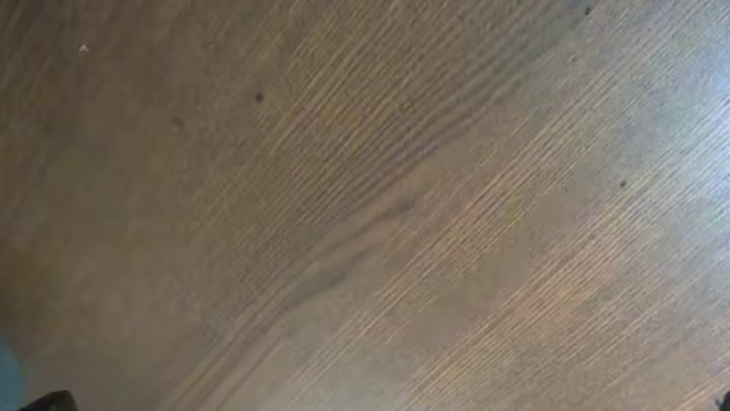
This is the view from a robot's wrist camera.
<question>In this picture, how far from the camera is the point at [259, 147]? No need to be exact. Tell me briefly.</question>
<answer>It's about 288 millimeters away.</answer>
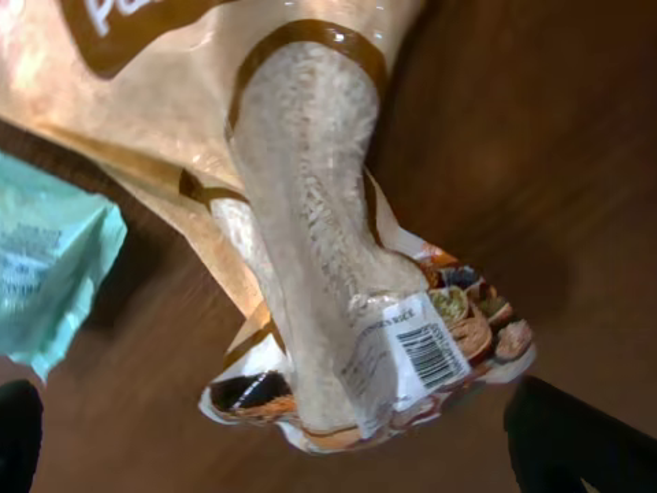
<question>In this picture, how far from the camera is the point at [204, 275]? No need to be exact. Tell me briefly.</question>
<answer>It's about 171 millimeters away.</answer>
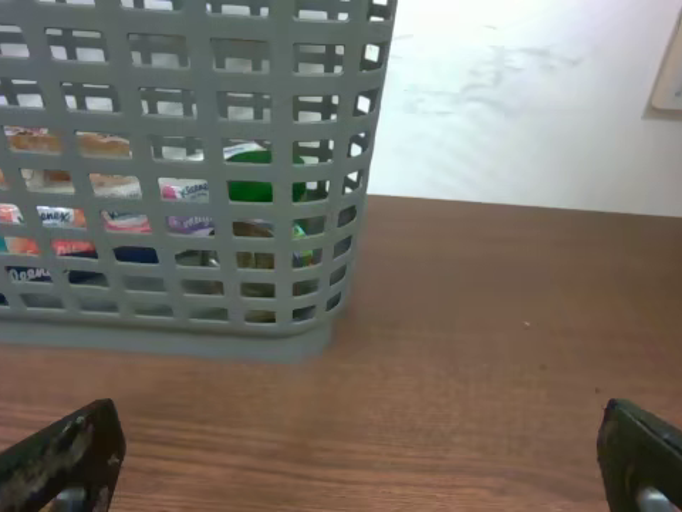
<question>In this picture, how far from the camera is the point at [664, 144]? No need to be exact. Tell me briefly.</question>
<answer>It's about 550 millimeters away.</answer>
